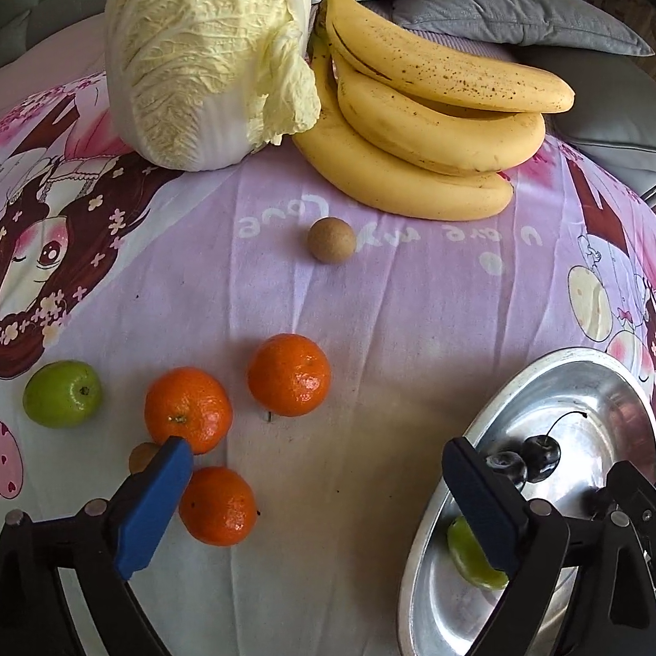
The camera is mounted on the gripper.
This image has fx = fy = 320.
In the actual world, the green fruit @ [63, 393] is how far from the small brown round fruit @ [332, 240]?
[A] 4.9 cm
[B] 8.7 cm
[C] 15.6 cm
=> C
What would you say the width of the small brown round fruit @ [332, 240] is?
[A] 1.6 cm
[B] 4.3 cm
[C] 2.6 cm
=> C
